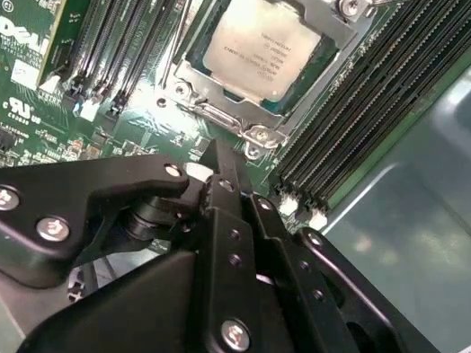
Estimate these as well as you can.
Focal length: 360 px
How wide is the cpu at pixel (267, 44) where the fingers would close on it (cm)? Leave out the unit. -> 4.4
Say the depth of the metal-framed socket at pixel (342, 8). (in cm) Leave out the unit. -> 15.4
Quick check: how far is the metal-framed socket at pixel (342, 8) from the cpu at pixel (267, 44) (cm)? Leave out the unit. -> 3.5
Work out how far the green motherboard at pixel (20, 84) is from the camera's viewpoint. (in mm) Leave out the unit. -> 183
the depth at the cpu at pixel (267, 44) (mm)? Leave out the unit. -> 160
